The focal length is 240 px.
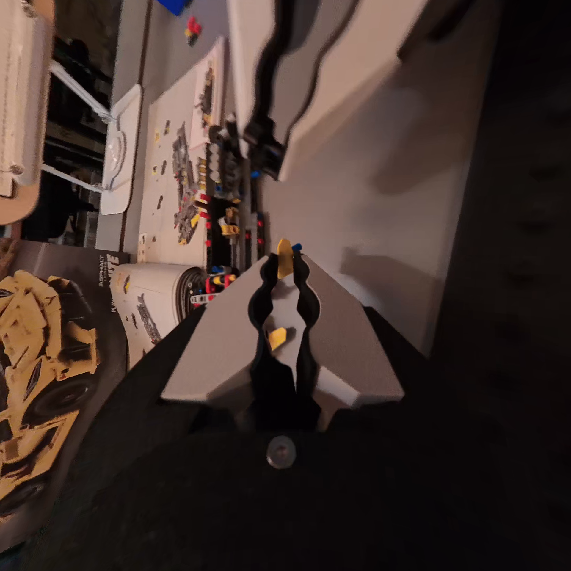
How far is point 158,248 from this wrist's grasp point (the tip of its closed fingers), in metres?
0.26

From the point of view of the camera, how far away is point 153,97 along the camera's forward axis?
384mm

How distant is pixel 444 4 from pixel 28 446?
53.1 cm

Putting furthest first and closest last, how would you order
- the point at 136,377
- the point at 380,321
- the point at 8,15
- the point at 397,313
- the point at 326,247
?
the point at 8,15, the point at 326,247, the point at 397,313, the point at 380,321, the point at 136,377

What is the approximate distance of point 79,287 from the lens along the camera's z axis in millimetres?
357

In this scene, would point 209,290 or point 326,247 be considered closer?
point 326,247

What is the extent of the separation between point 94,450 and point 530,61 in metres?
0.20

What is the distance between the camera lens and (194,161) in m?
0.29

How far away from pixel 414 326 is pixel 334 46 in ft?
0.44

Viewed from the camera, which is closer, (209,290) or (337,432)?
(337,432)

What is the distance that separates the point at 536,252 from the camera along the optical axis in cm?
9.5

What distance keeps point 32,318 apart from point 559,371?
495mm

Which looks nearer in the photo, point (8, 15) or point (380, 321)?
point (380, 321)

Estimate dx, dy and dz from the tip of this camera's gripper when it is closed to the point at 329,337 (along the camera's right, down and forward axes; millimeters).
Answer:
(15, 32, -70)

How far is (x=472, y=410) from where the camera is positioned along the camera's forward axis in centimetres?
10.5

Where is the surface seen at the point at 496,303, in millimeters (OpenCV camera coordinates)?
(90, 8, 102)

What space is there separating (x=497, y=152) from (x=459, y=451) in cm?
12.2

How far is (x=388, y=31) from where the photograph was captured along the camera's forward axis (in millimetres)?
76

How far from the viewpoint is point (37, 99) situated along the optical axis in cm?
31.7

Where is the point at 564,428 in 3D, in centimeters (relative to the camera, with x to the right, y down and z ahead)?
(10.2, 5.2, 8.8)

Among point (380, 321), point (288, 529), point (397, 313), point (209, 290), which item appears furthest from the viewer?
point (209, 290)

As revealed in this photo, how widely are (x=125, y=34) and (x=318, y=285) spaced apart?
2.364 feet

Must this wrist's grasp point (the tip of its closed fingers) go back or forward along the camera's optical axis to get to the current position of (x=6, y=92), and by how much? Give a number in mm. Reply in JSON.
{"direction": "forward", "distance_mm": 151}

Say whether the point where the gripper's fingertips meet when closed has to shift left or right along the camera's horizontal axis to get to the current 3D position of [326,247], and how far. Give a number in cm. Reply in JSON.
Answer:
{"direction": "right", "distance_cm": 3.0}

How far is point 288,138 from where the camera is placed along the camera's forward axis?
10.4 cm

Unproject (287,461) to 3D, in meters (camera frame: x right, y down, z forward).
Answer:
(0.000, 0.039, 0.053)

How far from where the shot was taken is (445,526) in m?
0.04
